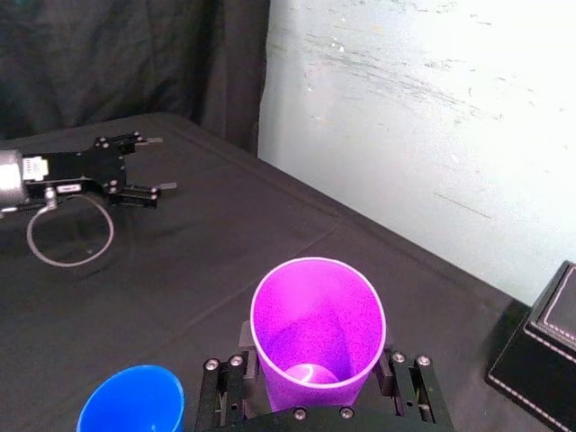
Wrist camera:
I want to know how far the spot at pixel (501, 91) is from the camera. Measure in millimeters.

around 602 millimeters

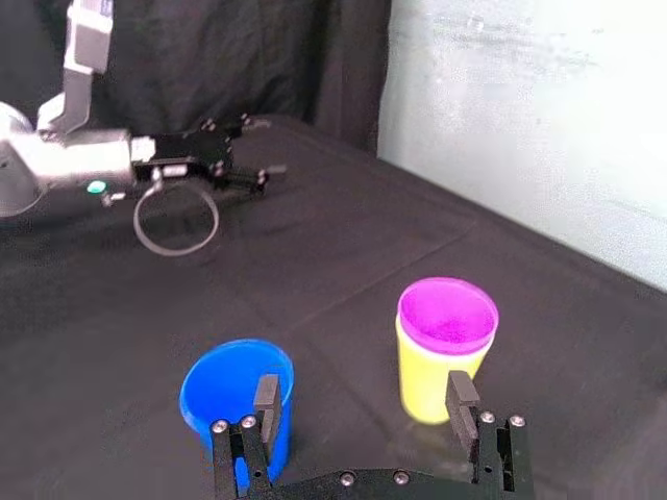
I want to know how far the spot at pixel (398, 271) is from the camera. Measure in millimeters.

around 453 millimeters

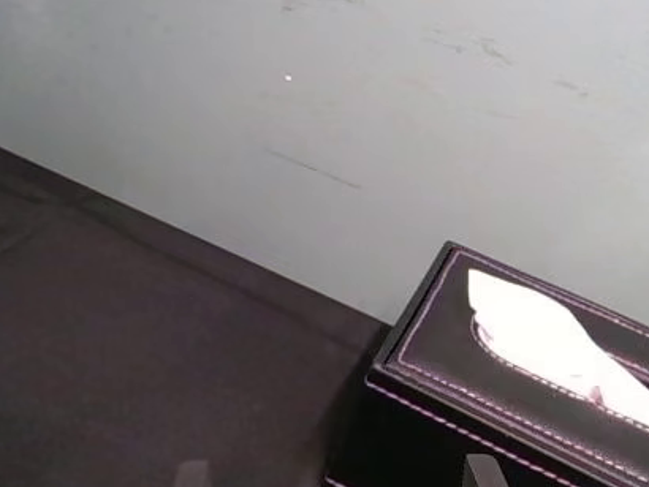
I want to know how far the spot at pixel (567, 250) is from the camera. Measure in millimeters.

around 630 millimeters

